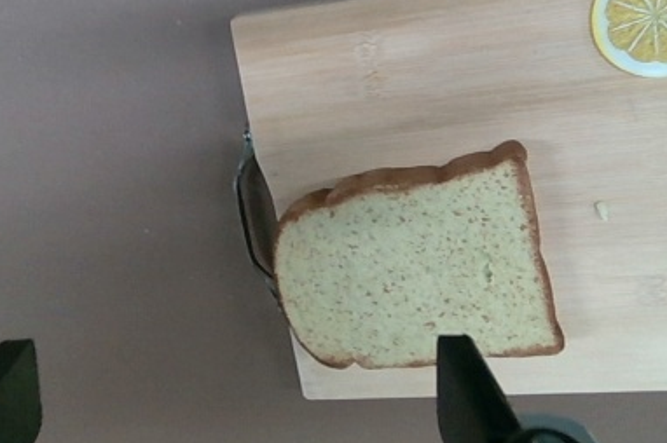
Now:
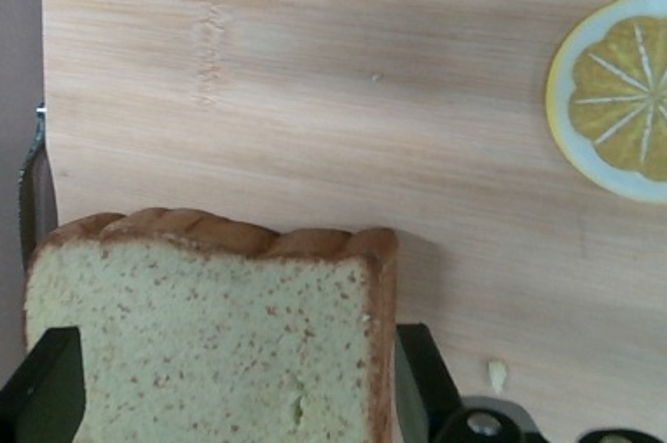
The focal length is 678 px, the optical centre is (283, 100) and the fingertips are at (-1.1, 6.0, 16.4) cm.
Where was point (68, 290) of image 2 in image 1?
[308, 248]
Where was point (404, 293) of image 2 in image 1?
[533, 177]
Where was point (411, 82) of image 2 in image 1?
[508, 46]
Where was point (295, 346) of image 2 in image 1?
[478, 230]
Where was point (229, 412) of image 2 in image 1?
[441, 291]
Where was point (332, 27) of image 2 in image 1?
[450, 25]
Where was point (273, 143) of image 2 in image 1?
[425, 109]
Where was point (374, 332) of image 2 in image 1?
[527, 203]
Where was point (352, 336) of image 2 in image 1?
[514, 211]
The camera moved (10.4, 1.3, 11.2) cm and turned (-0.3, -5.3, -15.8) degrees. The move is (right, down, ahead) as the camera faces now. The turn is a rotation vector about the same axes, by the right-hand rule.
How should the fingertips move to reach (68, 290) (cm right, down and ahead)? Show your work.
Same point in image 1: (308, 248)
Lens distortion: small
Without the rotation = (308, 248) rotated by (0.3, 5.3, 15.8) degrees = (329, 255)
Disparity in x = 329 - 68 = 261 px
Pixels from centre = 329 - 283 = 46 px
Depth = (focal length * move right - pixels from centre * move ahead) / disparity = (678 * 10.4 - 46 * 11.2) / 261 = (7051.2 - 515.2) / 261 = 6536 / 261 = 25.0 cm
Right of the camera = (x - centre x) * depth / focal length = (68 - 283) * 25.0 / 678 = -7.9 cm
Down from the camera = (y - centre y) * depth / focal length = (290 - 100) * 25.0 / 678 = 7.0 cm
Offset = (right, down, depth) - fingertips = (-7.9, 7.0, 25.0) - (-1.1, 6.0, 16.4) = (-6.8, 1.0, 8.6) cm
Between the fingers? no
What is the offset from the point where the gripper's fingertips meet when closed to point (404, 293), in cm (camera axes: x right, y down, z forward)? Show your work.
Same point in image 1: (533, 177)
Lens distortion: small
Without the rotation = (533, 177) rotated by (0.3, 5.3, 15.8) degrees = (574, 253)
Disparity in x = 574 - 404 = 170 px
Pixels from centre = 574 - 283 = 291 px
Depth = (focal length * move right - pixels from centre * move ahead) / disparity = (678 * 10.4 - 291 * 11.2) / 170 = (7051.2 - 3259.2) / 170 = 3792 / 170 = 22.3 cm
Right of the camera = (x - centre x) * depth / focal length = (404 - 283) * 22.3 / 678 = 4.0 cm
Down from the camera = (y - centre y) * depth / focal length = (293 - 100) * 22.3 / 678 = 6.3 cm
Offset = (right, down, depth) - fingertips = (4.0, 6.3, 22.3) - (-1.1, 6.0, 16.4) = (5.1, 0.3, 5.9) cm
Between the fingers? no
